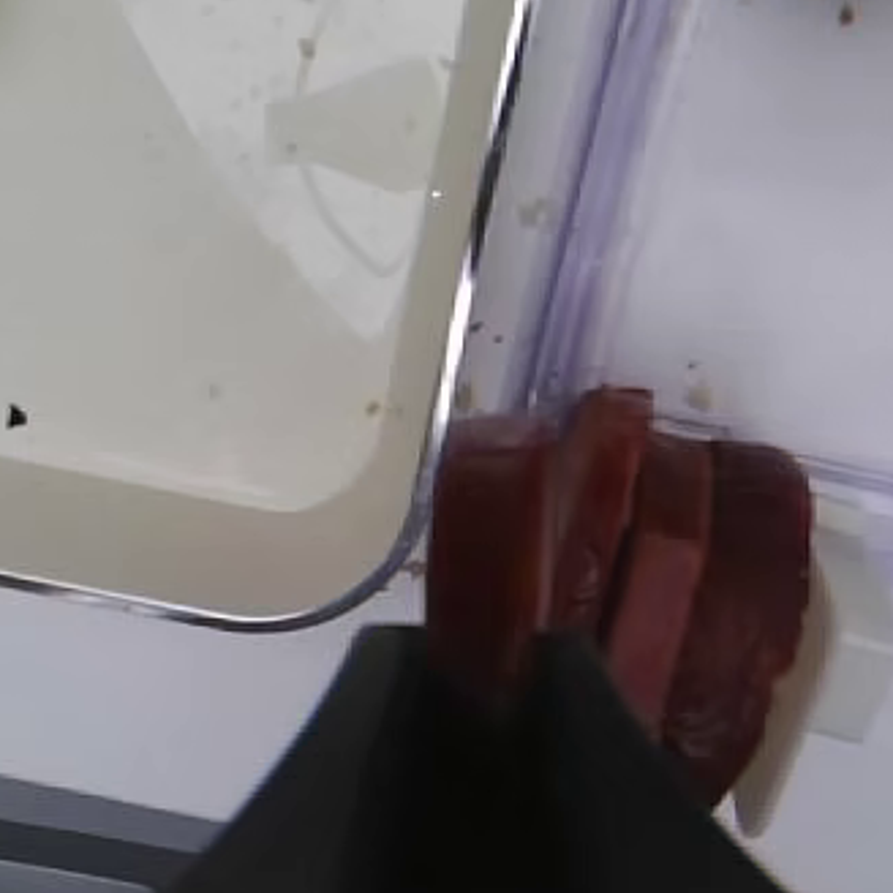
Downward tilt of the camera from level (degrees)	66
